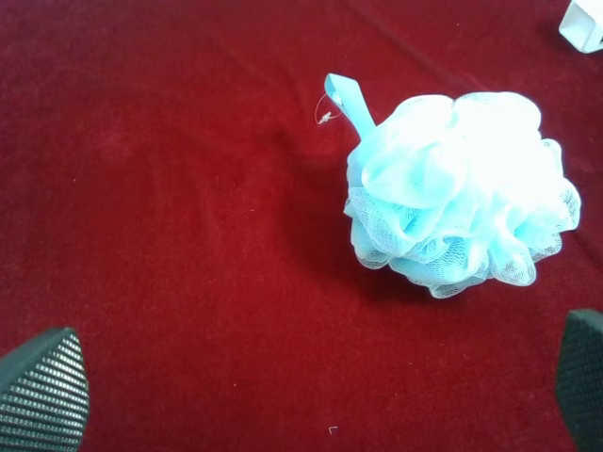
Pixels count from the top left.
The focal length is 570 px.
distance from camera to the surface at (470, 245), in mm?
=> 336 mm
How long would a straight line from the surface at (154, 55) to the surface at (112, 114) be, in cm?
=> 8.1 cm
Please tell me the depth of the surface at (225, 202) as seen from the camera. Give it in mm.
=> 440 mm
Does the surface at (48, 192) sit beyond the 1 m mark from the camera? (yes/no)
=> no
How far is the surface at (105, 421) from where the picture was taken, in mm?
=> 346 mm
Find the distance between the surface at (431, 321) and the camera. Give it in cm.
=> 38.9 cm
